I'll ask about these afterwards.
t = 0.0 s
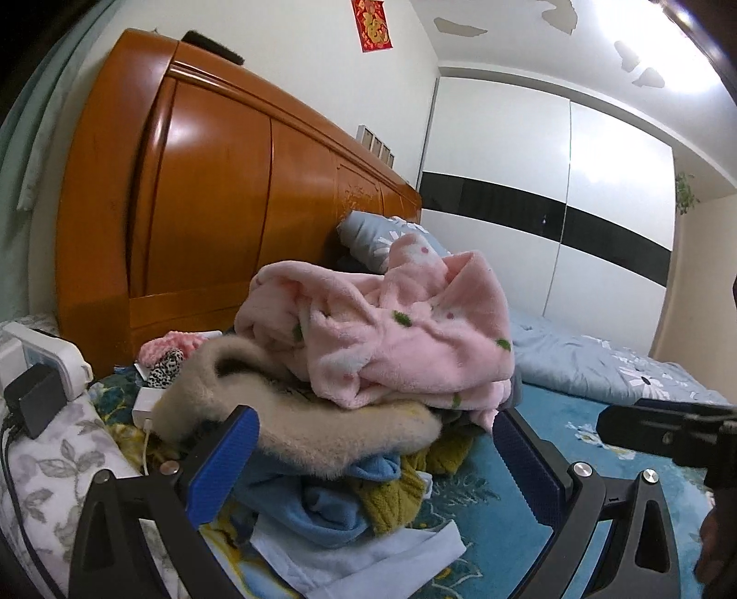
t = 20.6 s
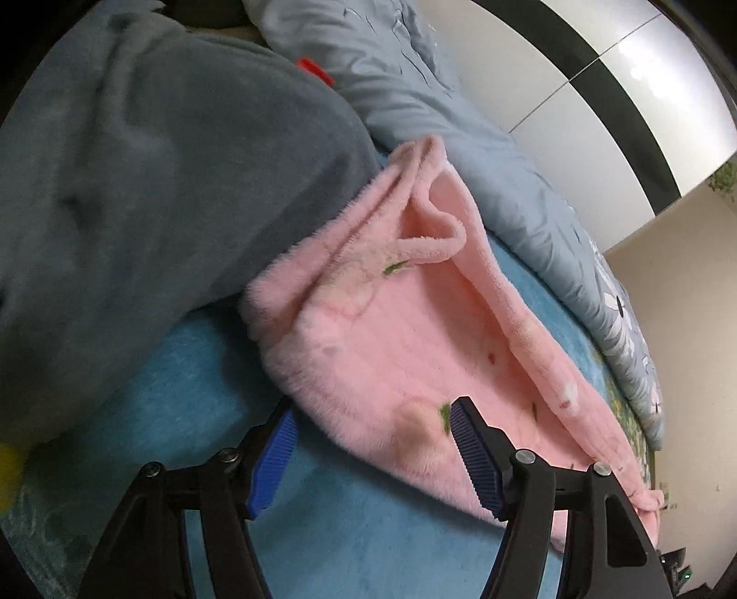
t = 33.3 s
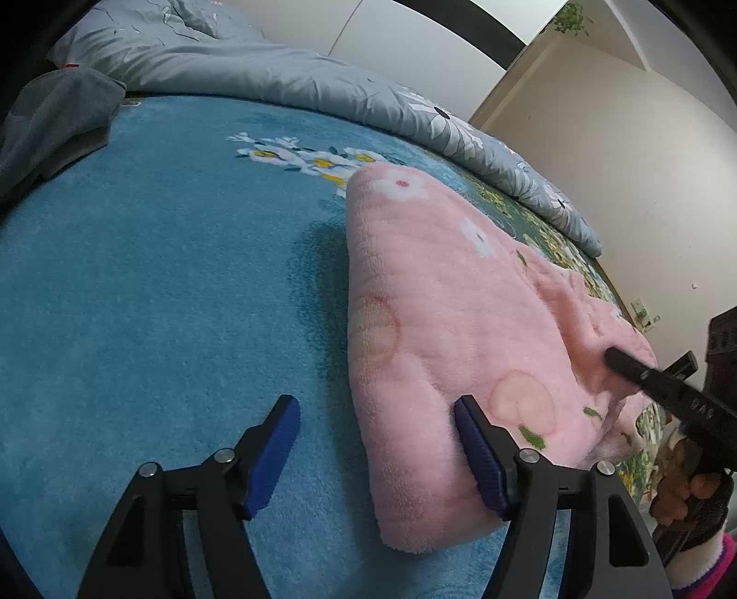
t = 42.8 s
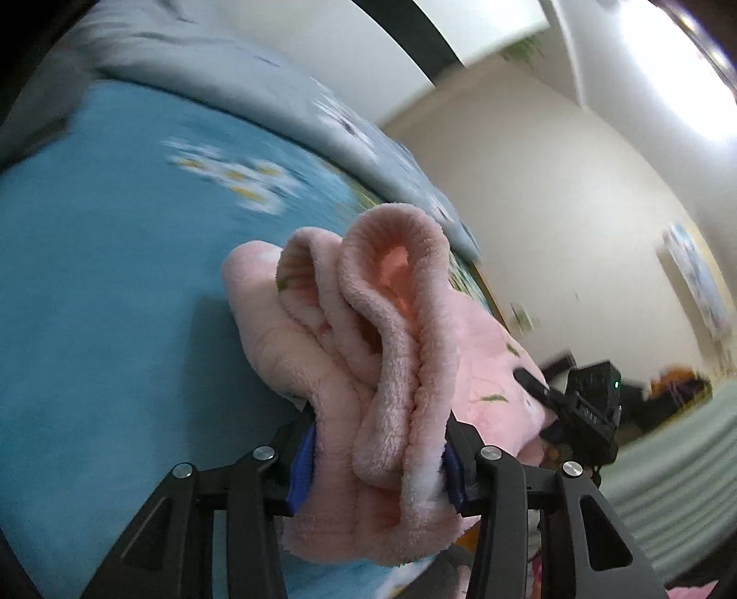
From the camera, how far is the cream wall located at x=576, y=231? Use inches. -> About 70.1 in.
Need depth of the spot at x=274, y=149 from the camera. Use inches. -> About 16.3 in.
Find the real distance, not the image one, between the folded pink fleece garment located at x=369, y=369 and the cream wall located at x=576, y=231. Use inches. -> It's about 97.8 in.
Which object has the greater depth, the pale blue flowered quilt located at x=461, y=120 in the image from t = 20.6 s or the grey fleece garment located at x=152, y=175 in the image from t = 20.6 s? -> The pale blue flowered quilt sits farther back.
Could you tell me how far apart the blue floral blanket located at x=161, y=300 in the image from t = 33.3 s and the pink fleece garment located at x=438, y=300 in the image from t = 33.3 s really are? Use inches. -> I'd say 5.5 in.
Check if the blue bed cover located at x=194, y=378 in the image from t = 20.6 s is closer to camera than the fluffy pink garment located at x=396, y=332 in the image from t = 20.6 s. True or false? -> True.
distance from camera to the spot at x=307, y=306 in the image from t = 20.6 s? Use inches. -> Somewhere near 4.1 in.
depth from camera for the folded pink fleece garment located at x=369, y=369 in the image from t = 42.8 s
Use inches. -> Roughly 4.1 in.
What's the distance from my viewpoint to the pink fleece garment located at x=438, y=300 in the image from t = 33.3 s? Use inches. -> Somewhere near 5.0 in.
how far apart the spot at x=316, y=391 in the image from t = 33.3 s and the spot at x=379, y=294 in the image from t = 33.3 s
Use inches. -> Somewhere around 2.2 in.
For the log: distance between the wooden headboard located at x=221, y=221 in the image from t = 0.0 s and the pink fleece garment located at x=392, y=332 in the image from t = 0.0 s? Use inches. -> The distance is about 16.6 in.
